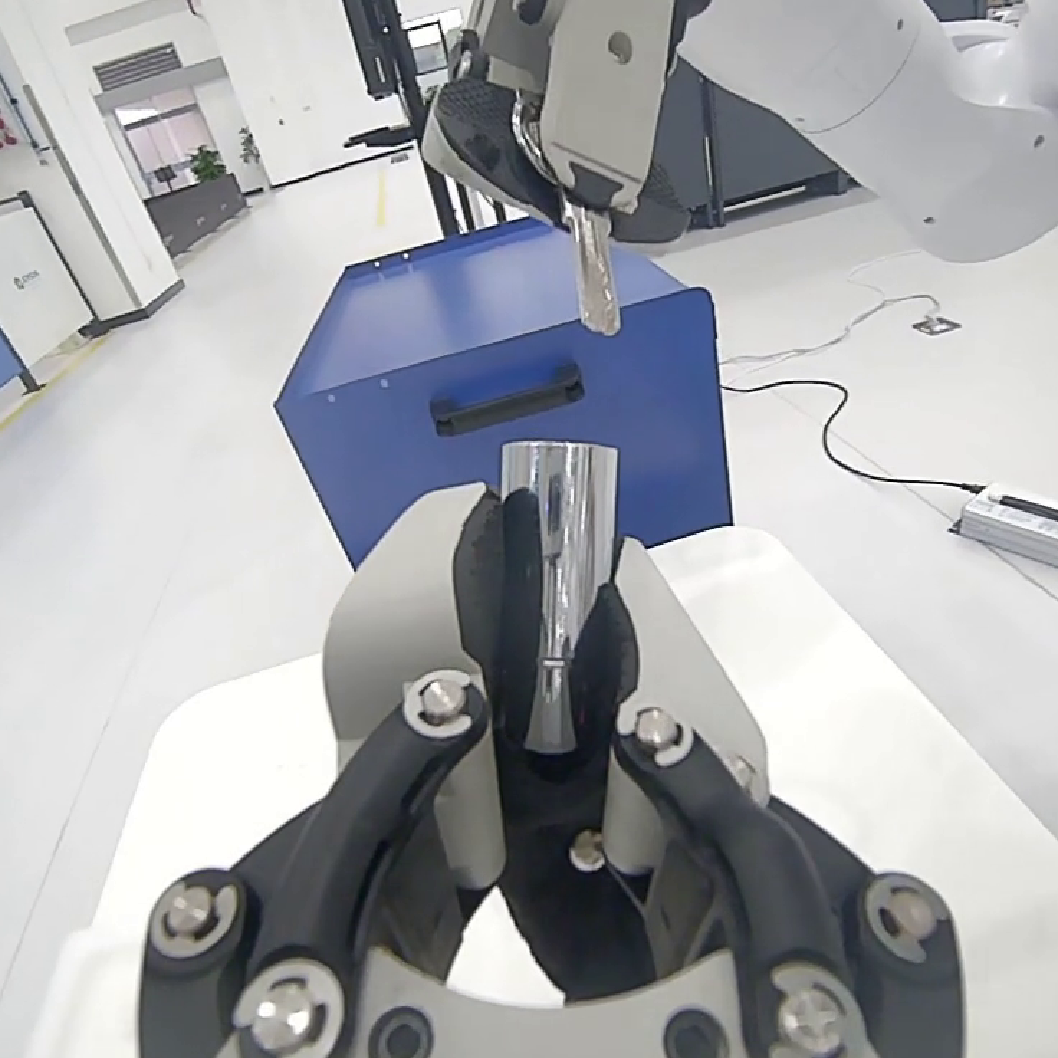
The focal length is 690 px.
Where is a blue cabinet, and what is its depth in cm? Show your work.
Location: (512, 393)
Edges: (277, 403), (716, 373)
Size in the image = √((716 − 277)² + (403 − 373)²) = 440 px
True size ≈ 41.1 cm
Distance = focal length × true size / size in the image = 690 × 41.1 / 440 = 64.5 cm
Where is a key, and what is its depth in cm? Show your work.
Location: (594, 268)
Edges: (586, 210), (602, 334)
Size in the image = √((602 − 586)² + (334 − 210)²) = 125 px
True size ≈ 2.4 cm
Distance = focal length × true size / size in the image = 690 × 2.4 / 125 = 13.2 cm
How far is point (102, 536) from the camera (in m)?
2.479
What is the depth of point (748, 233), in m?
3.979
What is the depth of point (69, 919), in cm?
118.6
